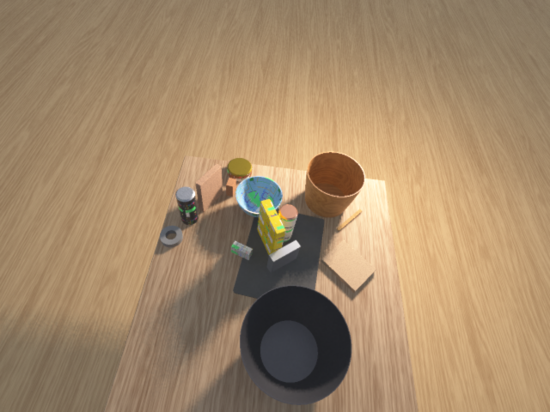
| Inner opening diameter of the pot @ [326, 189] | 176 mm |
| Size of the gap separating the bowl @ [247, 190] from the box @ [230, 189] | 27 mm |
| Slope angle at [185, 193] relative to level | 0 degrees |
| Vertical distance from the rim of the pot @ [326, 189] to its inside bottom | 138 mm |
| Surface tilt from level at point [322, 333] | 59 degrees |
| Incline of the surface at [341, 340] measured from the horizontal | 70 degrees |
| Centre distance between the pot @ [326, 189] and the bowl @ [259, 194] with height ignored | 237 mm |
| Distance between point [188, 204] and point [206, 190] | 83 mm |
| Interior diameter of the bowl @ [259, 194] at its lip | 139 mm |
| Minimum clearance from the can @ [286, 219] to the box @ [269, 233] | 15 mm |
